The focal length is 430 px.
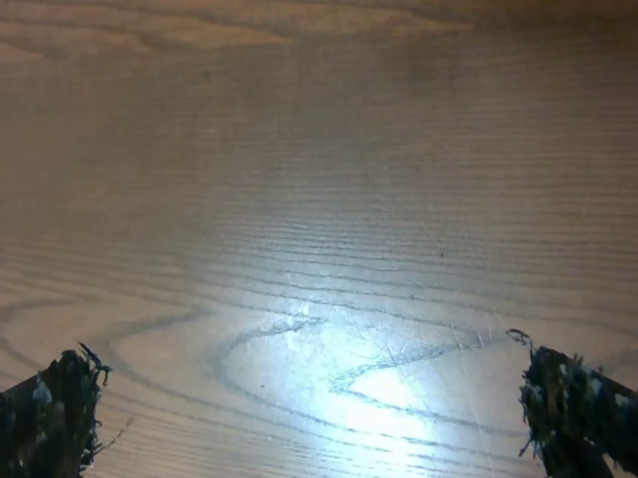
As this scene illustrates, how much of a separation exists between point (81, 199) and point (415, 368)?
0.878ft

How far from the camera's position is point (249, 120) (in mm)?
277

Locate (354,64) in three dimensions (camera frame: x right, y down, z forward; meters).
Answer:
(0.021, -0.105, 0.258)

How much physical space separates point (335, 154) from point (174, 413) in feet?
0.767

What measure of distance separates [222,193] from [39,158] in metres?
0.152

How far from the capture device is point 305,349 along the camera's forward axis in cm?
29.8

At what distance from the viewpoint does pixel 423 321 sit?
0.910 feet

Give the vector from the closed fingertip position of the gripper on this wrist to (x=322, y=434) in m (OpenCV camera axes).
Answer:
(0.007, 0.105, 0.212)

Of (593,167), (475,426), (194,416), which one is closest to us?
(593,167)

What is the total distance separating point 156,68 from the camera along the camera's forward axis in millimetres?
284

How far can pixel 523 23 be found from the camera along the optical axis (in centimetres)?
23.7

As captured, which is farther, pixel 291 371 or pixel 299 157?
pixel 291 371

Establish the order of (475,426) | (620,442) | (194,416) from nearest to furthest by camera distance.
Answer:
1. (620,442)
2. (475,426)
3. (194,416)

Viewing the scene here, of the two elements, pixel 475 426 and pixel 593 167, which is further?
pixel 475 426

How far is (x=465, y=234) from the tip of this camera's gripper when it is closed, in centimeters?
19.5

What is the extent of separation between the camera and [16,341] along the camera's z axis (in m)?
0.353

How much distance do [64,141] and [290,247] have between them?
0.187 meters

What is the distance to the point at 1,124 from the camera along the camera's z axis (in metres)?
0.317

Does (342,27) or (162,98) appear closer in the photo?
(342,27)

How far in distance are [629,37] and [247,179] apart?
22.5cm

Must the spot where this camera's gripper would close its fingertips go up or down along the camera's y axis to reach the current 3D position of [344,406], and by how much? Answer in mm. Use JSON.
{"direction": "down", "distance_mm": 82}

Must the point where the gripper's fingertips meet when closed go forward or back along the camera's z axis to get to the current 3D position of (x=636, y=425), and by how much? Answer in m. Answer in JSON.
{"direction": "back", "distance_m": 0.028}

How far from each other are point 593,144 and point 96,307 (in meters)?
0.352

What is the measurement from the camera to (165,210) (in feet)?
0.988

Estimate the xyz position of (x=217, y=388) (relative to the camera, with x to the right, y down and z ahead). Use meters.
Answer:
(-0.076, 0.111, 0.319)

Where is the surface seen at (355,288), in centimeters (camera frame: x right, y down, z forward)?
(2.4, 3.2, 28.3)

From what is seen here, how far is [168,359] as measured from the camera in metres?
0.323
